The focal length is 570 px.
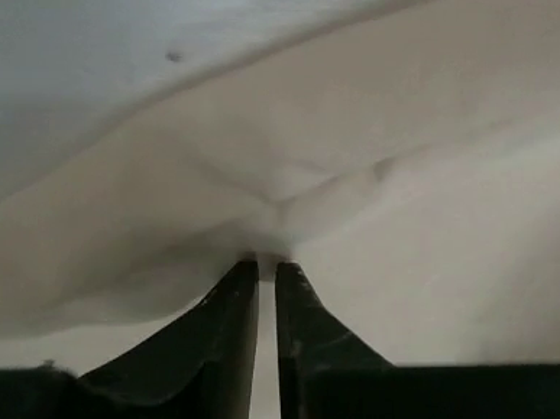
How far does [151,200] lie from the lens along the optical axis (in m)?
0.131

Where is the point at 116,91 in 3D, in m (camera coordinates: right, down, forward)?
(-0.034, -0.025, 0.120)

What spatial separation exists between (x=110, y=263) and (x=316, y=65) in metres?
0.069

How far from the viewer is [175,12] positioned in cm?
11.4

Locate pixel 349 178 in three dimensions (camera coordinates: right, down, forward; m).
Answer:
(0.017, -0.008, 0.138)

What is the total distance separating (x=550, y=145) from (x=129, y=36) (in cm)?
10.4

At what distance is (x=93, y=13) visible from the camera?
0.364ft

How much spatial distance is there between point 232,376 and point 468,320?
3.91 inches

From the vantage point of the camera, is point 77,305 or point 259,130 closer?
point 259,130

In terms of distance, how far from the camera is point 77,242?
0.134 m

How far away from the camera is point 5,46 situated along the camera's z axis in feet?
0.365

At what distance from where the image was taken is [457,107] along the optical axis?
0.128 meters

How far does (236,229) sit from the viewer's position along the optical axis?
0.463 feet

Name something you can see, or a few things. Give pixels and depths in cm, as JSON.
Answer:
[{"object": "trousers", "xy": [479, 146], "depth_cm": 13.7}]

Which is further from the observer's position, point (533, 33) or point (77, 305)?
point (77, 305)

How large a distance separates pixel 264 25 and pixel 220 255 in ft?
0.192

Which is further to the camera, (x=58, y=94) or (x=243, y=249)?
(x=243, y=249)

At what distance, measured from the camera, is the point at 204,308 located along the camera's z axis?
108 mm
